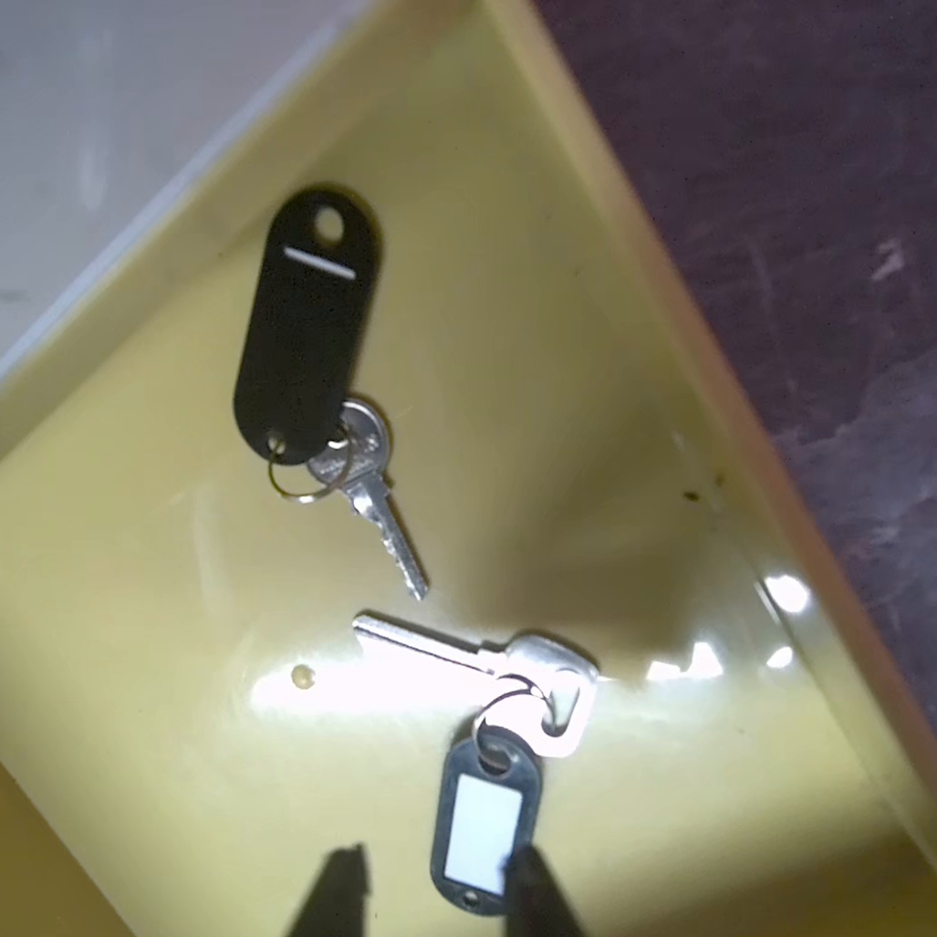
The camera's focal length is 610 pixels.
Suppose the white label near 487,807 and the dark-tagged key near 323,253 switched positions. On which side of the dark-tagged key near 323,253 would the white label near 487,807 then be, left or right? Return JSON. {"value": "left"}
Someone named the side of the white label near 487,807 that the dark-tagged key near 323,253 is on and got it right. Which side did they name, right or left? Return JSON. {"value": "left"}
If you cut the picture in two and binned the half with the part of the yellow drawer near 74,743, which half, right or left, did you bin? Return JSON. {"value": "left"}
